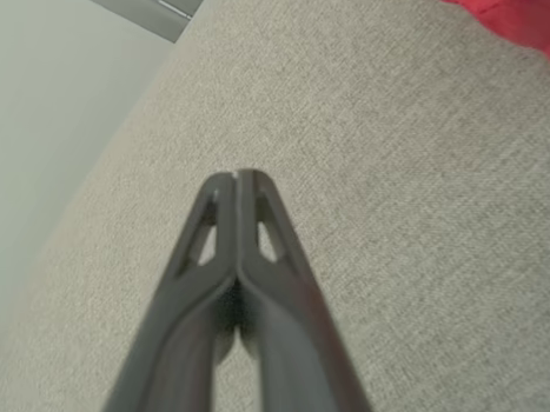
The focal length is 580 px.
Which of the spot at column 42, row 332 and the spot at column 5, row 184 is at the front, depth-wise?
[A] the spot at column 5, row 184
[B] the spot at column 42, row 332
B
Which of the spot at column 383, row 160 and the spot at column 279, row 61 is at the front, depth-wise?
[A] the spot at column 279, row 61
[B] the spot at column 383, row 160
B
Which of the spot at column 112, row 1 and the spot at column 511, row 331 is at the front, depth-wise?
[A] the spot at column 511, row 331
[B] the spot at column 112, row 1
A
What depth would a depth sensor at the camera report for the spot at column 503, row 304?
[A] 0.16 meters
[B] 0.24 meters
A
